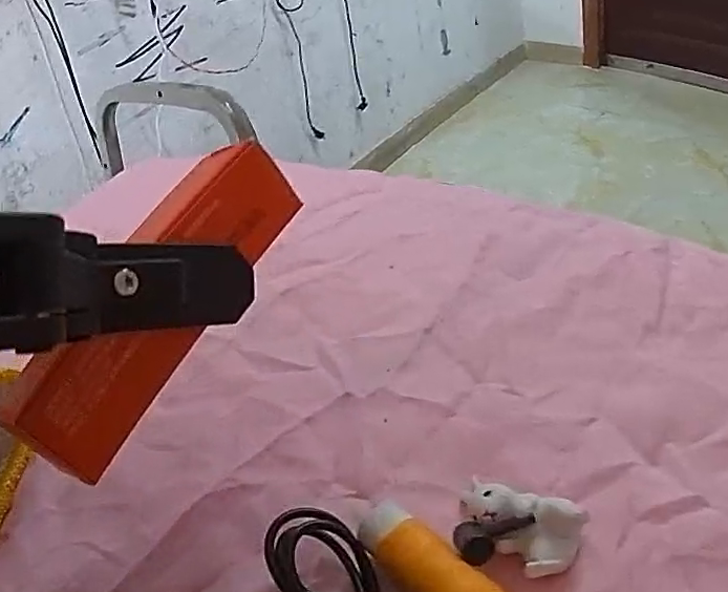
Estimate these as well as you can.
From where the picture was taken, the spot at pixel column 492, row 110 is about 2.35 metres away.
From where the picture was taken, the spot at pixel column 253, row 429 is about 0.19 metres away.
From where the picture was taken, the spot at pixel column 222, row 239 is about 0.15 metres away.
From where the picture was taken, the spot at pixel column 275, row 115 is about 1.54 metres away.
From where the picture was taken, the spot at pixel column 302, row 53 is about 1.57 metres away.
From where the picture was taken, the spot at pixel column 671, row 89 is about 2.45 metres away.
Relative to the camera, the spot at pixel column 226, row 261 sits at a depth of 0.15 metres.
